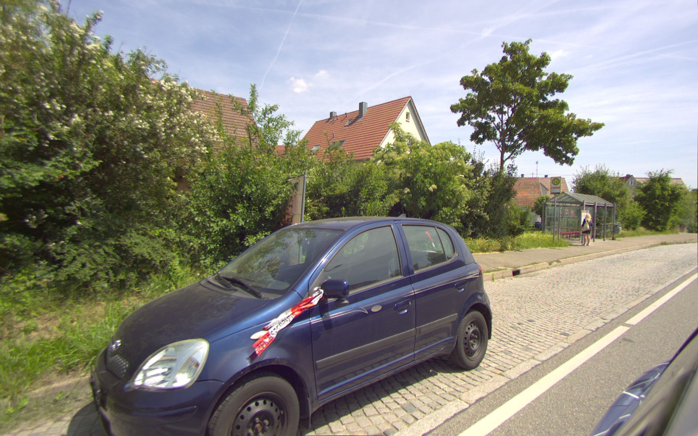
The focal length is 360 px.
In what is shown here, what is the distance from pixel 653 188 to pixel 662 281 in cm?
3471

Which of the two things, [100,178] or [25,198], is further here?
[100,178]

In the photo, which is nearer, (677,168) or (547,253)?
(547,253)

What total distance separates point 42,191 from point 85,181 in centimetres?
53

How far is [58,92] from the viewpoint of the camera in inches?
167

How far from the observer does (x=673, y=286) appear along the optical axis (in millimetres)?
8207

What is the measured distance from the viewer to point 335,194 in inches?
361

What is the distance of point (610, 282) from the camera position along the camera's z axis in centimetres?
850

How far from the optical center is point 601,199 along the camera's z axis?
2446cm

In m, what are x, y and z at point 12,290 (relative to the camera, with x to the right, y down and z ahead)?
(-3.69, 0.82, 4.02)

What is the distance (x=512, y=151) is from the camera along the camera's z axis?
582 inches

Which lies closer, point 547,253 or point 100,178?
point 100,178

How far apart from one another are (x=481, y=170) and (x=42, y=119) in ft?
44.1

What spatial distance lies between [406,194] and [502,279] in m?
3.27

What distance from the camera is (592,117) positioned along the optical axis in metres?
13.6

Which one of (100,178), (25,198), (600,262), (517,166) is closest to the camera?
(25,198)

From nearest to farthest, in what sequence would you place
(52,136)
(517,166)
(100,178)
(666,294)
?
(52,136), (100,178), (666,294), (517,166)

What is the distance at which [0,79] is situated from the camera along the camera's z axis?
3.81m

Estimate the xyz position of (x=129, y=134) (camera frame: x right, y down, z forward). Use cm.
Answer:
(-259, -92, 436)

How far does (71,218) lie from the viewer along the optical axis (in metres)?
5.17

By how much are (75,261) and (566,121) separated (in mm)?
14326

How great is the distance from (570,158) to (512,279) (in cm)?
831

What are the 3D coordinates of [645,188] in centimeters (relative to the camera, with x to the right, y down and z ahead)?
(2978, -244, 3563)
